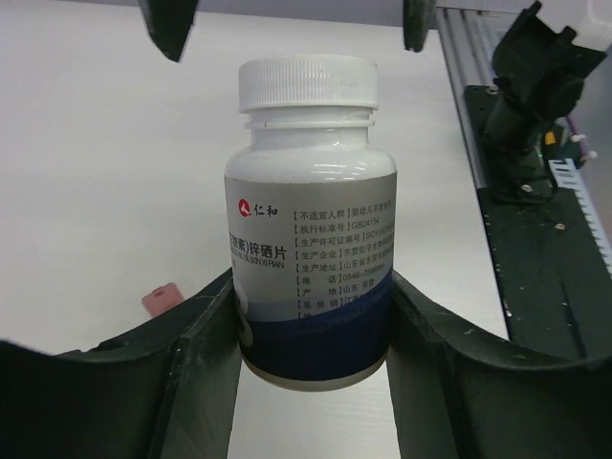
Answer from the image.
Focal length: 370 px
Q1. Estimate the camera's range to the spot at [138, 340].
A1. The camera is 0.078 m from the spot at [138, 340].

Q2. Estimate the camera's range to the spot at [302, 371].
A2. The camera is 0.102 m from the spot at [302, 371].

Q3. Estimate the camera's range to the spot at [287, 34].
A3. The camera is 0.577 m from the spot at [287, 34].

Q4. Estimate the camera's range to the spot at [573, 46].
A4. The camera is 0.324 m from the spot at [573, 46].

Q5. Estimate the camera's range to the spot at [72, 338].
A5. The camera is 0.321 m from the spot at [72, 338].

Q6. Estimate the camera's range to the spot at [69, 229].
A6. The camera is 0.378 m from the spot at [69, 229].

